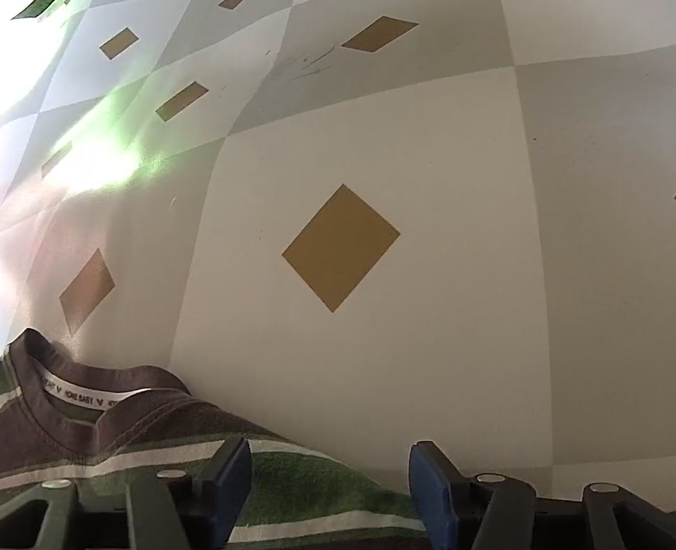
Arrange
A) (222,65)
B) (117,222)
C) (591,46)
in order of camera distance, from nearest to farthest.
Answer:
(591,46) → (117,222) → (222,65)

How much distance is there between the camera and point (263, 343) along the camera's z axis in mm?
218

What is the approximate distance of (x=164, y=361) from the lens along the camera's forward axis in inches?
9.40

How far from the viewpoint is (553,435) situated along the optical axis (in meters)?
0.152

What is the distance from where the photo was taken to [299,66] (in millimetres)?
344

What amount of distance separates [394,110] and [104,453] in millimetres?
205

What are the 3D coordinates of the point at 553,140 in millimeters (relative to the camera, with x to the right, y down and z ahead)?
(89, -57, 201)

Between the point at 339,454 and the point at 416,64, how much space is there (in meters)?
0.209

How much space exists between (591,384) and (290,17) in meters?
0.372

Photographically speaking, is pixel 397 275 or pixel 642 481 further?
pixel 397 275

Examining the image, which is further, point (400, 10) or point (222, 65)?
point (222, 65)

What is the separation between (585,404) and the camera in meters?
0.152

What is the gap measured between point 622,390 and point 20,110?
27.05 inches

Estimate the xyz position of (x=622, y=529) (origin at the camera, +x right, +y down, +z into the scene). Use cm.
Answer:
(5.1, 4.3, 7.4)

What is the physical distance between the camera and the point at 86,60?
1.810 ft

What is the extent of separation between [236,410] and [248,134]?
0.161 meters

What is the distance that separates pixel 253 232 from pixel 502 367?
0.447ft

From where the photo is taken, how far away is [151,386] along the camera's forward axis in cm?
22.7

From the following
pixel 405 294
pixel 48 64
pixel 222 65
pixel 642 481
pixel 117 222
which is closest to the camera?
pixel 642 481

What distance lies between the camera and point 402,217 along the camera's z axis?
217 millimetres

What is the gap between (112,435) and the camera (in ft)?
0.612

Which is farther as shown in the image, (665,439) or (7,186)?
(7,186)

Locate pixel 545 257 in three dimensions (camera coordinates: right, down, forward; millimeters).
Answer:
(75, -8, 180)
